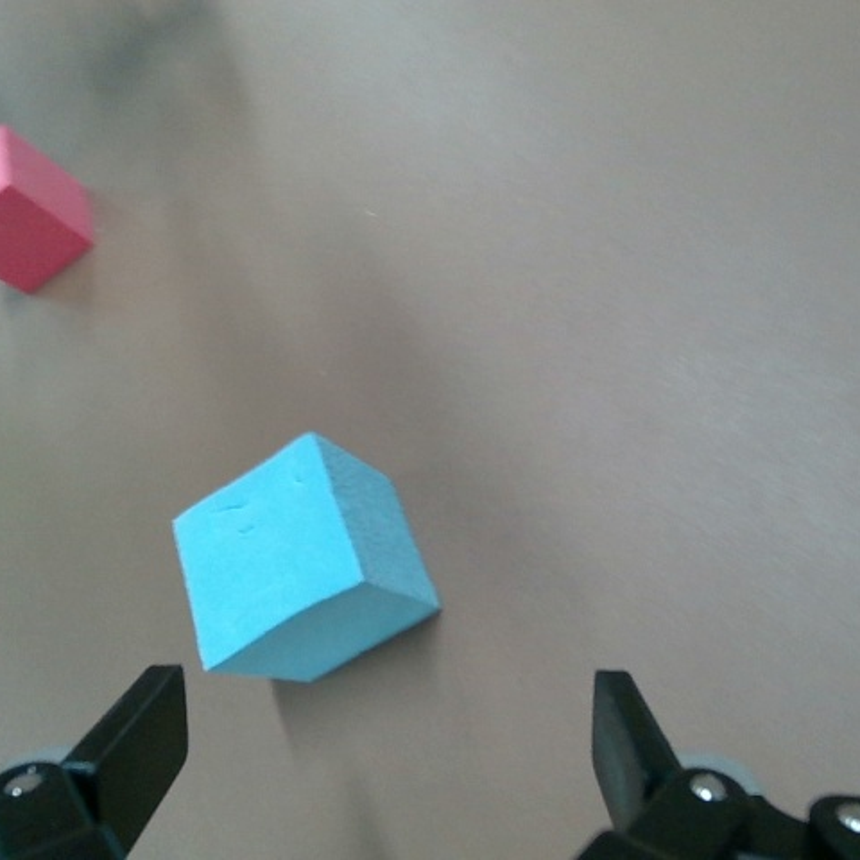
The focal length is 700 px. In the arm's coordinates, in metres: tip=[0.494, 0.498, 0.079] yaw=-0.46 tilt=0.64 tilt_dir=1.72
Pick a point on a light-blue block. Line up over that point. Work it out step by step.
Light-blue block: at (303, 572)
Going straight down, the gripper lands at: (507, 694)
Gap right in the picture ≈ -0.045 m
Gap up in the picture ≈ 0.035 m
Picture right, in the arm's axes = (cos(yaw), sin(yaw)) = (cos(-0.46), sin(-0.46)) = (0.896, -0.444)
Picture up, in the arm's axes = (-sin(yaw), cos(yaw)) = (0.444, 0.896)
Move = gap right × picture right + gap up × picture up = -0.045 × (0.896, -0.444) + 0.035 × (0.444, 0.896) = (-0.025, 0.051) m
New position = tip + move = (0.494, 0.498) + (-0.025, 0.051) = (0.469, 0.549) m
Length of the move = √((-0.025)² + 0.051²) = 0.057 m
Already lined up (within 0.02 m)? 0.057 ≥ 0.02, so no
